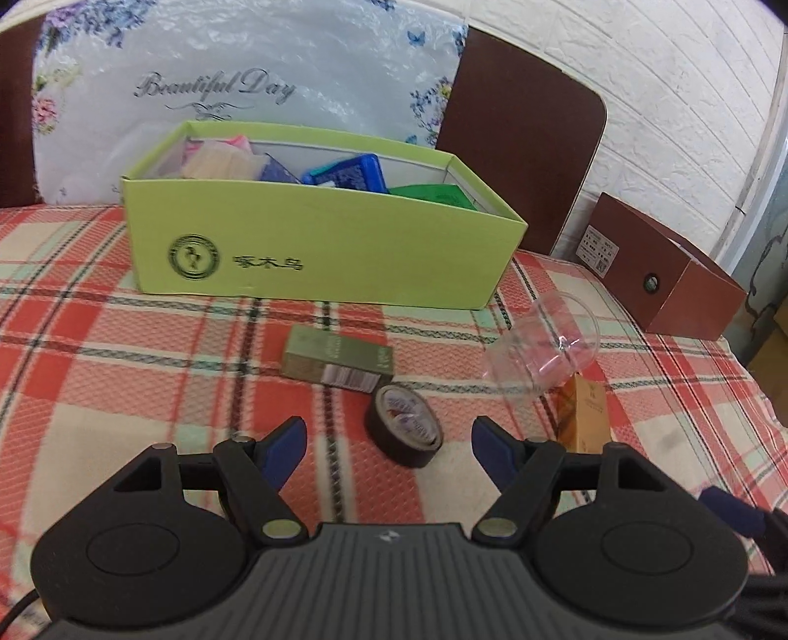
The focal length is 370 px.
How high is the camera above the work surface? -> 0.165 m
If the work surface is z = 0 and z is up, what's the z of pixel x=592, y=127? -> 0.184 m
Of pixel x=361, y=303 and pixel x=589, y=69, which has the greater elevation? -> pixel x=589, y=69
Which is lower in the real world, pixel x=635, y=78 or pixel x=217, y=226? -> pixel x=217, y=226
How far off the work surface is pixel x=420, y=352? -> 0.000 m
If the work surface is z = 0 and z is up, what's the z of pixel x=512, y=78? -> 0.195 m
